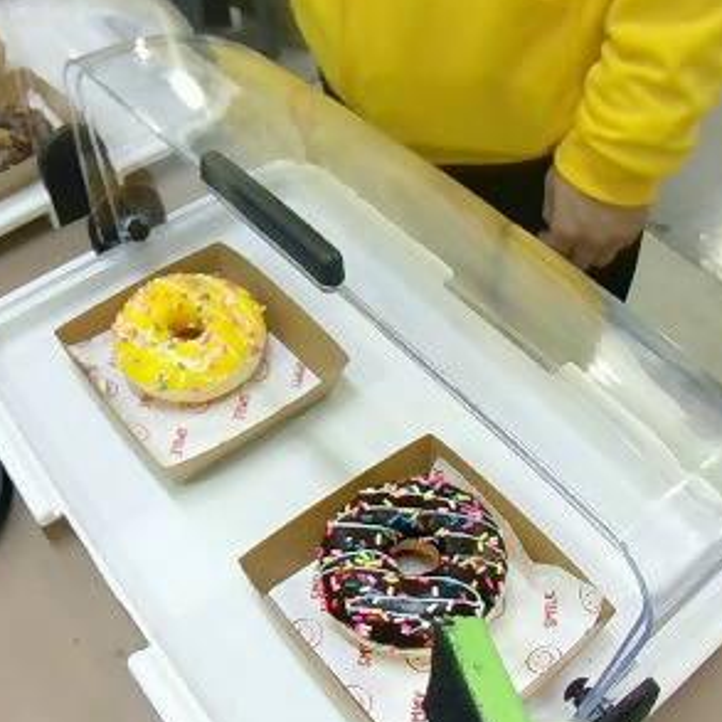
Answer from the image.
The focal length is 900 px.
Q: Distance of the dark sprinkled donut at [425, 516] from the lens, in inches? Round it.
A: 18
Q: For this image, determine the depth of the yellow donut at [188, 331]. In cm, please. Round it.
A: 57
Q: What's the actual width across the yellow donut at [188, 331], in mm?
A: 95
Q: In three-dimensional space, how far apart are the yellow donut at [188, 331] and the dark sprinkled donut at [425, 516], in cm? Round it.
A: 20
